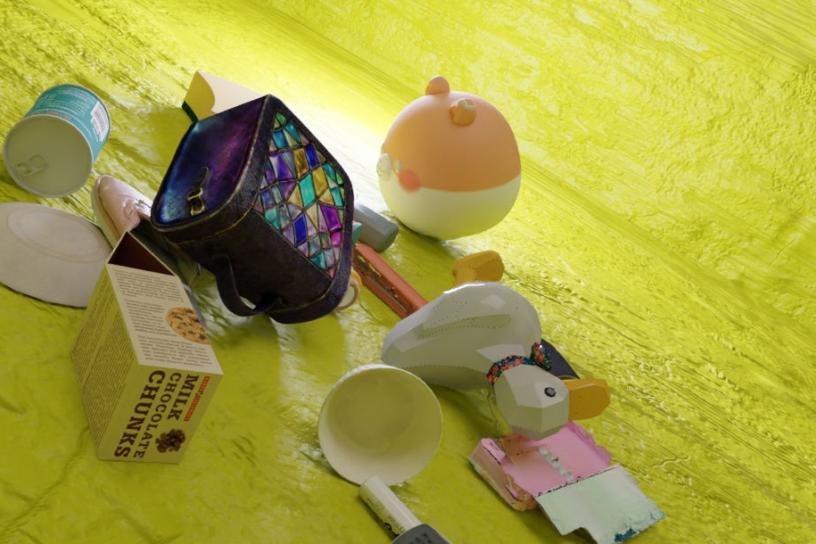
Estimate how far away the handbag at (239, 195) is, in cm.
89.5
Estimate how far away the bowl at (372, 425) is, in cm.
77.3
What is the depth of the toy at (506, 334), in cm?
97.2
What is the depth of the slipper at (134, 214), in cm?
88.8
